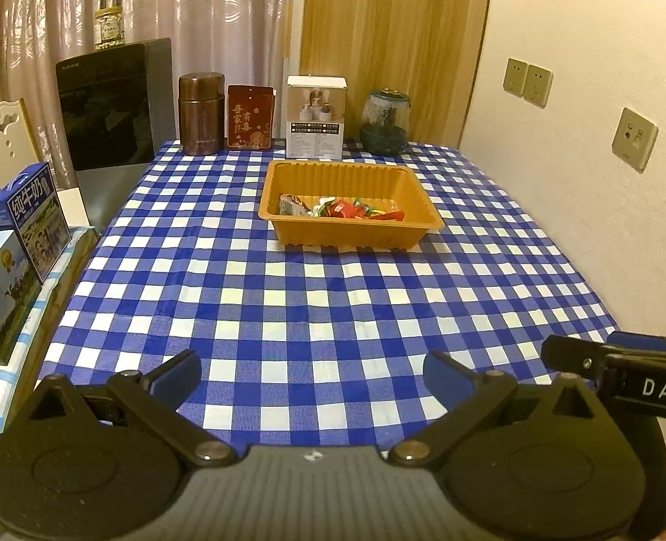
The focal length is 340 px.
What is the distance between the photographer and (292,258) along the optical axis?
19.55 inches

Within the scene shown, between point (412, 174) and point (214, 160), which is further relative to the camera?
point (214, 160)

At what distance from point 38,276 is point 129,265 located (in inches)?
22.36

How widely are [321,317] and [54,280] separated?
836 millimetres

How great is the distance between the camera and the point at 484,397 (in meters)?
0.078

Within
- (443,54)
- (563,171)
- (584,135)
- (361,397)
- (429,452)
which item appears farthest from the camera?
(443,54)

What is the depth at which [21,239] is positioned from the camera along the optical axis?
0.601 meters

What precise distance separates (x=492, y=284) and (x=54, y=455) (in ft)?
1.807

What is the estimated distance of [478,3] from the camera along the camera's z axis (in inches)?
26.39

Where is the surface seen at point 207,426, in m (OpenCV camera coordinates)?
(-0.117, 0.149, 0.284)

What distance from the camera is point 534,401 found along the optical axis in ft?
0.251

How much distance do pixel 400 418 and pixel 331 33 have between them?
33.07 inches

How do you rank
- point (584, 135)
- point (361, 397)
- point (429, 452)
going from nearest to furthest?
point (429, 452), point (361, 397), point (584, 135)

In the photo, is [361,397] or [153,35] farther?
[153,35]

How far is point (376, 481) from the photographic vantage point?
0.052m

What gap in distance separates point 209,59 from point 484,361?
1727 millimetres

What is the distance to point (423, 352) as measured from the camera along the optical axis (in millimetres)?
387

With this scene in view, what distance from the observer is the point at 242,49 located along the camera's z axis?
135.0 cm

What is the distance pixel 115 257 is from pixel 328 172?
40.6 centimetres

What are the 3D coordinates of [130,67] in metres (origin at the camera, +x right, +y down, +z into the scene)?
(-0.554, -0.567, 0.697)

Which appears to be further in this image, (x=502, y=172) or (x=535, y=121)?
(x=502, y=172)

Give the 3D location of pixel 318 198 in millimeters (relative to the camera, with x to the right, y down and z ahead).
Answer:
(-27, -138, 641)

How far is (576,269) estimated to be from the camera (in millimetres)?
559
